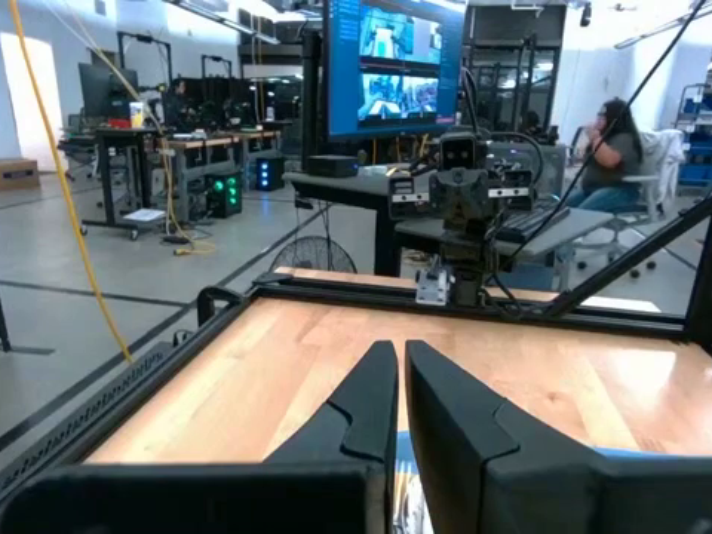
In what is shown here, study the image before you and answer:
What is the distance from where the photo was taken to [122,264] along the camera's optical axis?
3613 mm

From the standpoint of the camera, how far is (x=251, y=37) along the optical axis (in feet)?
17.473

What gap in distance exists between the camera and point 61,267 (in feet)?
11.542

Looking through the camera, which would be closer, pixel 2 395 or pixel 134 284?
pixel 2 395

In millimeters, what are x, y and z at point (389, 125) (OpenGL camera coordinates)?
(94, 403, -1375)

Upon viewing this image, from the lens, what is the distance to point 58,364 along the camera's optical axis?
2.232 meters

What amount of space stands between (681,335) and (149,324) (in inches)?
100.02

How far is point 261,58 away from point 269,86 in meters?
0.300

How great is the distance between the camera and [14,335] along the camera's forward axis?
2.473 metres

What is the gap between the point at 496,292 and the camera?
0.897 metres

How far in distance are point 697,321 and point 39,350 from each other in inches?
105.10

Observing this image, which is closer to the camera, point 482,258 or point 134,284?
point 482,258

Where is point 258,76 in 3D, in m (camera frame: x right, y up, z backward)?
(-1.068, 2.087, -5.261)

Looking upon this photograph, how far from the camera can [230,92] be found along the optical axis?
5.130m

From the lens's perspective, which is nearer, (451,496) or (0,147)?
(451,496)

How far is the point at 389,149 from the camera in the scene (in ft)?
5.091

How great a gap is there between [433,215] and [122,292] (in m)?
2.916
